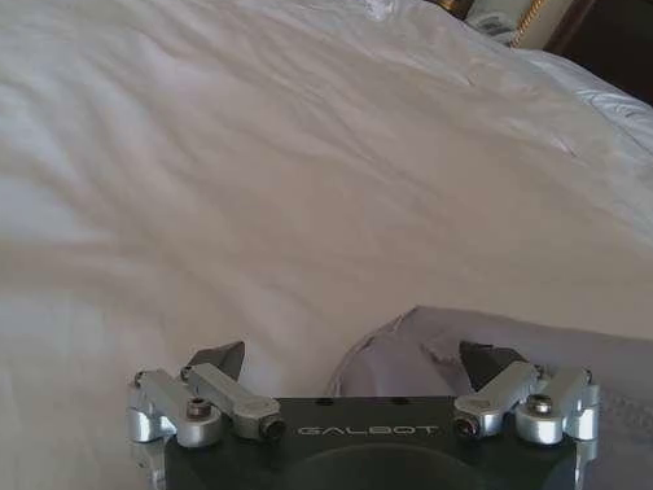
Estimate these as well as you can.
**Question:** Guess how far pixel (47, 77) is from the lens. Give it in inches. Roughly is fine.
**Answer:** 13 inches.

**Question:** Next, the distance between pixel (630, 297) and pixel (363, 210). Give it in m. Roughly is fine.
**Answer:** 0.28 meters.

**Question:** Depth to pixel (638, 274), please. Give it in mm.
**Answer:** 531 millimeters.

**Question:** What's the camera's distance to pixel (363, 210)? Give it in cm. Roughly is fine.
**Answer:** 39 centimeters.

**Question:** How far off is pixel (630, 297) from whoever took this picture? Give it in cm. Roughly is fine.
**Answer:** 47 centimeters.

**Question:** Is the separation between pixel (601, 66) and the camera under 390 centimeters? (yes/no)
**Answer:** Yes.

